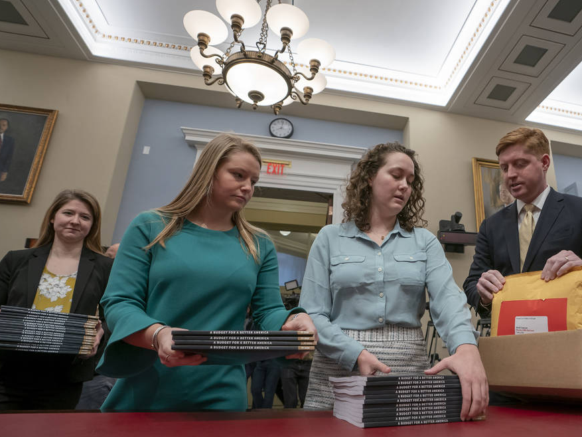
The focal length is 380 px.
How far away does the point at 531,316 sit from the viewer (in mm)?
1017

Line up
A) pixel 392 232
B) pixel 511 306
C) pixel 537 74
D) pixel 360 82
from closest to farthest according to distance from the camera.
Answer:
pixel 511 306 → pixel 392 232 → pixel 537 74 → pixel 360 82

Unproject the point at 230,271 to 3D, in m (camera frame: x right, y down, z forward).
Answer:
(-0.16, 0.14, 1.05)

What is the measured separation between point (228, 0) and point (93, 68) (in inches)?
107

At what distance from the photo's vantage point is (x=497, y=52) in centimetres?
387

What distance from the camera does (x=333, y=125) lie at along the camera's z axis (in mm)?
5144

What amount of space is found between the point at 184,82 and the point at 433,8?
298 cm

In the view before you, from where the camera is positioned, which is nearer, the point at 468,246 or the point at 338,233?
the point at 338,233

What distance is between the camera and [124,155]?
459 cm

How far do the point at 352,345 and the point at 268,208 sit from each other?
23.9 feet

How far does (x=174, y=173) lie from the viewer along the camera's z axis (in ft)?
15.6

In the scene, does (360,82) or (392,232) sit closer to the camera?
(392,232)

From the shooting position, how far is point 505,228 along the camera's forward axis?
152 centimetres

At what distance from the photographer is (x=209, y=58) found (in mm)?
3212

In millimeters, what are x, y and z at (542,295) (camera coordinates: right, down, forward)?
(699, 213, 1010)

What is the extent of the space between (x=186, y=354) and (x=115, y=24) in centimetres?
494

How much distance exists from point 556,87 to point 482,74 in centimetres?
134

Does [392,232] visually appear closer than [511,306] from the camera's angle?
No

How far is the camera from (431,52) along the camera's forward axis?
445 centimetres

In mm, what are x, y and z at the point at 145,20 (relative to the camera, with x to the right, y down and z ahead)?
(-1663, -2279, 4433)

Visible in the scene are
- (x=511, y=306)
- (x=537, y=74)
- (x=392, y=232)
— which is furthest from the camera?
(x=537, y=74)

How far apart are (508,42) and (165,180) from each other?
4123 millimetres

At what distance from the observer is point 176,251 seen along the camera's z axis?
1034 mm
